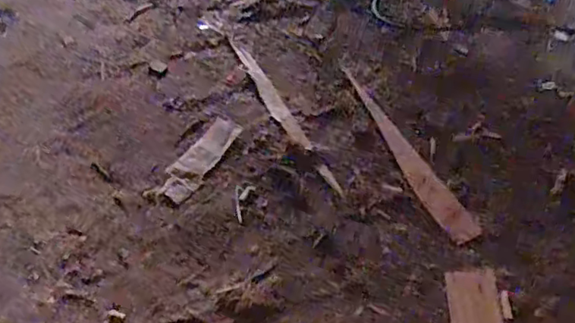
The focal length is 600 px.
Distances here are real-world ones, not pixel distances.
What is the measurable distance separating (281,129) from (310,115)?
0.05 meters

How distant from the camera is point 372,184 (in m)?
0.77

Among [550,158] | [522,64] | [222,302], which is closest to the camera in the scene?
[222,302]

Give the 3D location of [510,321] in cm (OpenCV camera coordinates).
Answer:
(24.2, 17.3, 64.6)

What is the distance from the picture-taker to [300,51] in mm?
927

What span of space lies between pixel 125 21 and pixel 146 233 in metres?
0.40

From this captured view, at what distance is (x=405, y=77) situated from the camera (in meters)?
0.88

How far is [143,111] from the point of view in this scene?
838 mm

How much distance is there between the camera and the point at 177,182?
2.557ft

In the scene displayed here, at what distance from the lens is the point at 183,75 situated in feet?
2.95

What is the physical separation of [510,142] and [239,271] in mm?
397

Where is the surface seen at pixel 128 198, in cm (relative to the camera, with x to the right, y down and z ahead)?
(-20.2, 4.7, 75.6)

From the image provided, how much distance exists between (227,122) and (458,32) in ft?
1.25

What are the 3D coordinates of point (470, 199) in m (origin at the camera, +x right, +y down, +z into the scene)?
(0.230, 0.048, 0.746)

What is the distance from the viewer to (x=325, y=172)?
0.78m

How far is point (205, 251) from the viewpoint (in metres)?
0.72

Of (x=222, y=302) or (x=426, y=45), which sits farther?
(x=426, y=45)

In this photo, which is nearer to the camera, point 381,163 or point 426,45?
point 381,163

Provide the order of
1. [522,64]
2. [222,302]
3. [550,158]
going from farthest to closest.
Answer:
1. [522,64]
2. [550,158]
3. [222,302]

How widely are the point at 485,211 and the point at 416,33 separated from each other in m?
0.32

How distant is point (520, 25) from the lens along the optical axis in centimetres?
90.8

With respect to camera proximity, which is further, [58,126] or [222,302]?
[58,126]

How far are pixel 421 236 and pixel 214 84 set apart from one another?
0.38 meters
